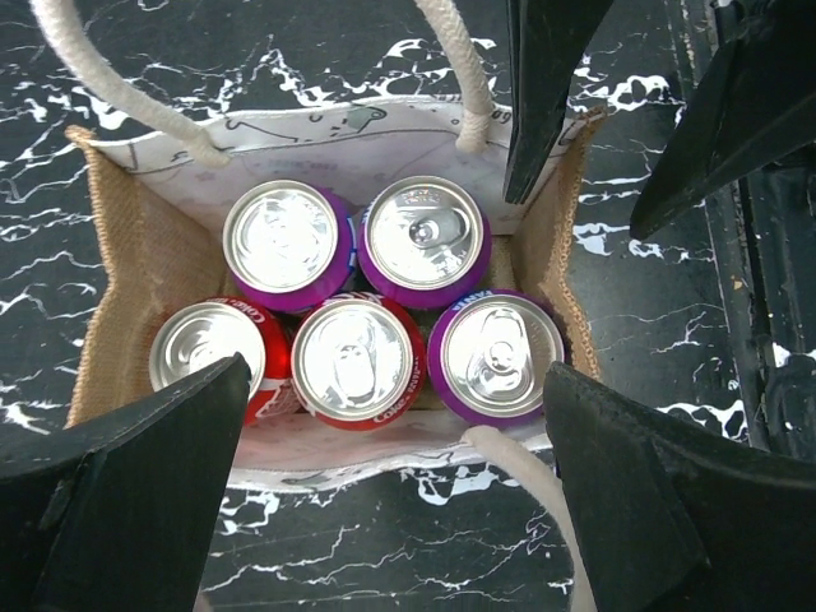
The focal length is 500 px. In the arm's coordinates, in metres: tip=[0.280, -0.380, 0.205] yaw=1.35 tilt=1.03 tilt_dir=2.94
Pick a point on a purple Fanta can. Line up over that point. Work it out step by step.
Purple Fanta can: at (290, 245)
Going straight down, the gripper lands at: (400, 378)
Error right in the picture ≈ -0.051 m
Error up in the picture ≈ 0.060 m
Picture right, in the arm's axes = (cos(yaw), sin(yaw)) = (cos(1.35), sin(1.35)) = (0.219, 0.976)
Picture up, in the arm's axes = (-sin(yaw), cos(yaw)) = (-0.976, 0.219)
Move = error right × picture right + error up × picture up = -0.051 × (0.219, 0.976) + 0.060 × (-0.976, 0.219) = (-0.070, -0.037) m
Target = tip + move = (0.280, -0.380) + (-0.070, -0.037) = (0.210, -0.417) m
Length of the move = √((-0.070)² + (-0.037)²) = 0.079 m
Lined up already (within 0.02 m)? 0.079 ≥ 0.02, so no
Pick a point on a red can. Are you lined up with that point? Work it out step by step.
Red can: at (358, 351)
Going straight down, the gripper lands at: (400, 378)
Error right in the picture ≈ -0.019 m
Error up in the picture ≈ 0.011 m
Picture right, in the arm's axes = (cos(yaw), sin(yaw)) = (cos(1.35), sin(1.35)) = (0.219, 0.976)
Picture up, in the arm's axes = (-sin(yaw), cos(yaw)) = (-0.976, 0.219)
Move = error right × picture right + error up × picture up = -0.019 × (0.219, 0.976) + 0.011 × (-0.976, 0.219) = (-0.015, -0.016) m
Target = tip + move = (0.280, -0.380) + (-0.015, -0.016) = (0.265, -0.396) m
Length of the move = √((-0.015)² + (-0.016)²) = 0.022 m
Lined up (within 0.02 m)? 0.022 ≥ 0.02, so no
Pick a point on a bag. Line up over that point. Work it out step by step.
Bag: at (166, 188)
Going straight down, the gripper lands at: (400, 378)
Error right in the picture ≈ -0.111 m
Error up in the picture ≈ 0.088 m
Picture right, in the arm's axes = (cos(yaw), sin(yaw)) = (cos(1.35), sin(1.35)) = (0.219, 0.976)
Picture up, in the arm's axes = (-sin(yaw), cos(yaw)) = (-0.976, 0.219)
Move = error right × picture right + error up × picture up = -0.111 × (0.219, 0.976) + 0.088 × (-0.976, 0.219) = (-0.110, -0.089) m
Target = tip + move = (0.280, -0.380) + (-0.110, -0.089) = (0.170, -0.469) m
Length of the move = √((-0.110)² + (-0.089)²) = 0.141 m
Lined up already (within 0.02 m)? 0.141 ≥ 0.02, so no
